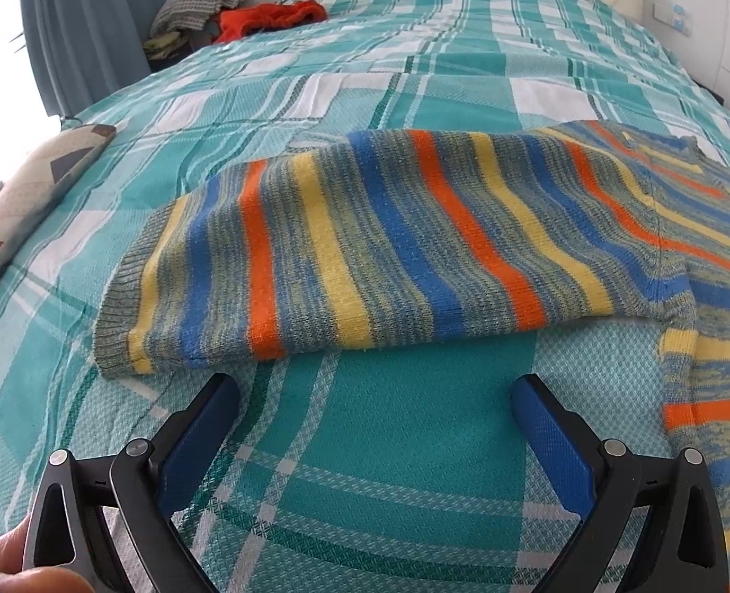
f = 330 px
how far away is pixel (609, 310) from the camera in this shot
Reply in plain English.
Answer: Its depth is about 9.3 cm.
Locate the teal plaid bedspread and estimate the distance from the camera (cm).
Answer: (377, 463), 7.8 cm
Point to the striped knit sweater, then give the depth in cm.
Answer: (377, 230), 12.0 cm
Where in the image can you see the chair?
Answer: There isn't a chair in this view.
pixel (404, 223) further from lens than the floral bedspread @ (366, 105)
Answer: I can't find the floral bedspread in this picture.
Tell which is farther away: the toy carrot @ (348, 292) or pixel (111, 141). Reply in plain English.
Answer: I can't find the toy carrot in this picture.
